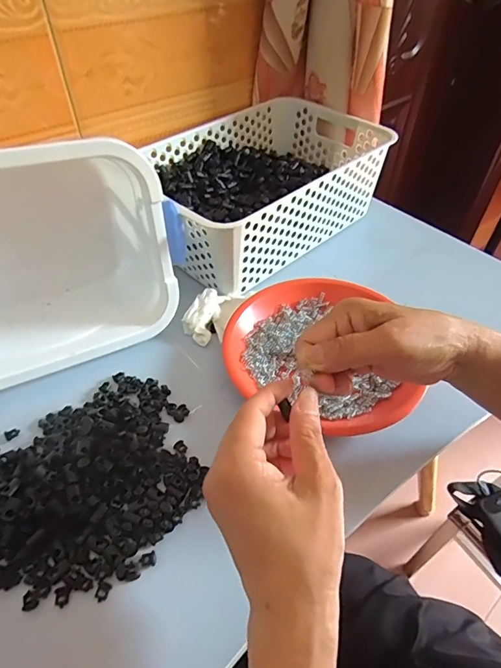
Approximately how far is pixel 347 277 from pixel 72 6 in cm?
42.7

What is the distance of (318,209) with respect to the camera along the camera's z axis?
49.5 centimetres

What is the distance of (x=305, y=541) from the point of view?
21.5 centimetres

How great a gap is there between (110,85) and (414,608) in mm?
642

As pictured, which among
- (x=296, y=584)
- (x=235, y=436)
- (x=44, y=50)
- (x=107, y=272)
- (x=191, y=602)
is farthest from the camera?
(x=107, y=272)

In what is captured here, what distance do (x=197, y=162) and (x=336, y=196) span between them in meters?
0.181

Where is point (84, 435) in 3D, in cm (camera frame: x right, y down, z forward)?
(-13.3, 8.1, 33.7)

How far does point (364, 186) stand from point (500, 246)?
58.21 inches

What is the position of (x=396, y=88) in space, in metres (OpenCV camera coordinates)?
(0.378, -0.638, 1.093)

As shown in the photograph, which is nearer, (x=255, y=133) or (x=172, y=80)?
(x=172, y=80)

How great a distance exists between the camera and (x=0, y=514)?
0.293 m

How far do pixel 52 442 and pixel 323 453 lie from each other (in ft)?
0.734

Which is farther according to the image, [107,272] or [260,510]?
[107,272]

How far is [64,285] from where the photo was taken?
487mm

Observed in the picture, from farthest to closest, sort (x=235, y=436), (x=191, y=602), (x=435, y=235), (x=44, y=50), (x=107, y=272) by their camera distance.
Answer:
(x=435, y=235), (x=107, y=272), (x=44, y=50), (x=191, y=602), (x=235, y=436)

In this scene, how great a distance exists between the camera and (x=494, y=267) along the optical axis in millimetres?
530

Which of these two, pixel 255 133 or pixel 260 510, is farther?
pixel 255 133

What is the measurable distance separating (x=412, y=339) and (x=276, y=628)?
177mm

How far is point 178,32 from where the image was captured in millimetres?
482

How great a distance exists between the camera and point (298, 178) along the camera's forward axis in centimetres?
51.1

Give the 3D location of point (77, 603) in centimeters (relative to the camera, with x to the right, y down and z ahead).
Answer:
(-11.4, 17.8, 27.8)

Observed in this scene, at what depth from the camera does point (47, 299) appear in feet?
1.576

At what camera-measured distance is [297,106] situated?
1.967 ft
